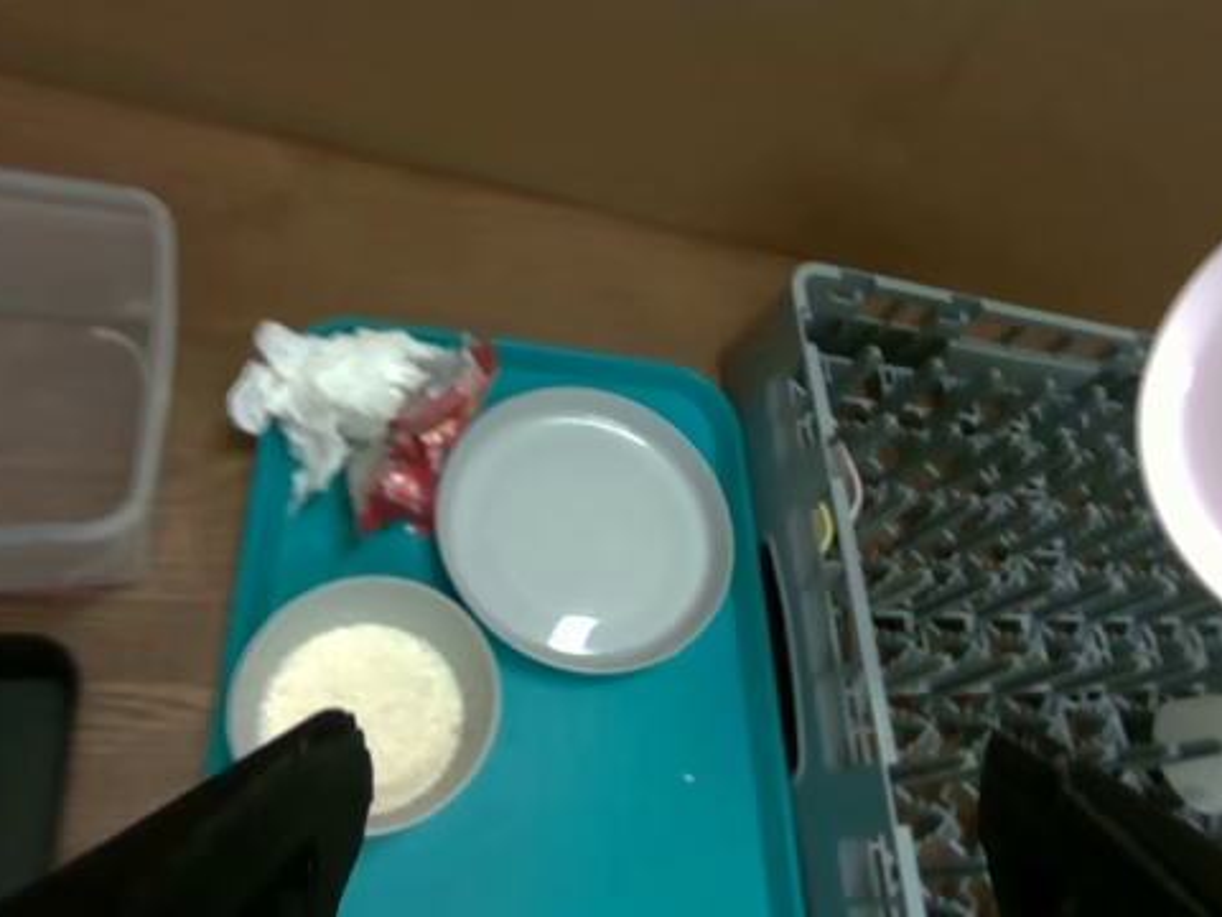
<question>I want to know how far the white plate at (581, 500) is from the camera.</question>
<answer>The white plate at (581, 500) sits about 527 millimeters away.</answer>
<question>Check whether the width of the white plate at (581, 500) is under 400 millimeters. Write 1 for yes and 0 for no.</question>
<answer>1</answer>
